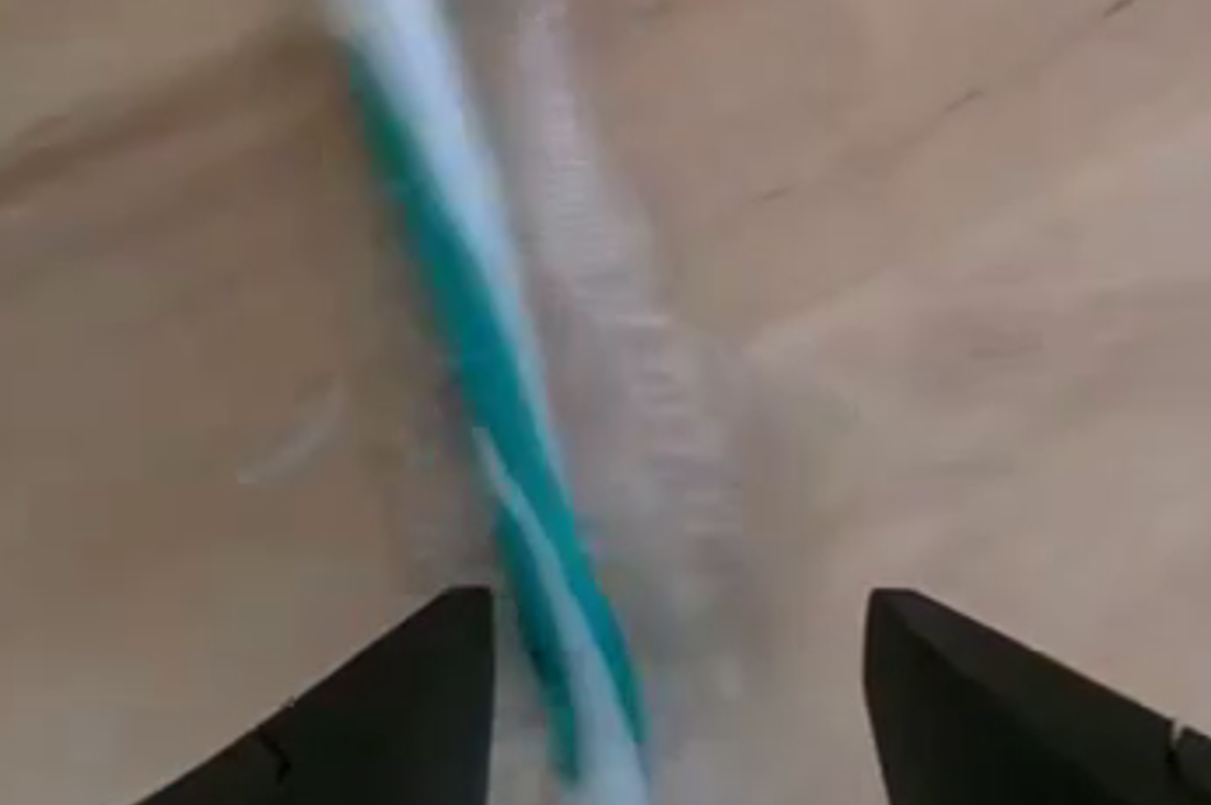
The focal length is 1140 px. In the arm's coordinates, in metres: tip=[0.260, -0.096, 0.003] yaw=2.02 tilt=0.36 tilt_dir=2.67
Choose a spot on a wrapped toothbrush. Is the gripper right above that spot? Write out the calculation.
Wrapped toothbrush: at (491, 442)
Going straight down, the gripper lands at: (640, 611)
Offset right in the image ≈ -0.017 m
Offset up in the image ≈ 0.019 m
Image right, in the arm's axes = (cos(yaw), sin(yaw)) = (cos(2.02), sin(2.02)) = (-0.434, 0.901)
Image up, in the arm's axes = (-sin(yaw), cos(yaw)) = (-0.901, -0.434)
Move = offset right * image right + offset up * image up = -0.017 * (-0.434, 0.901) + 0.019 * (-0.901, -0.434) = (-0.010, -0.024) m
Goal = tip + move = (0.260, -0.096) + (-0.010, -0.024) = (0.250, -0.120) m
Distance to move = sqrt((-0.010)^2 + (-0.024)^2) = 0.026 m
Lined up (within 0.02 m)? 0.026 >= 0.02, so no
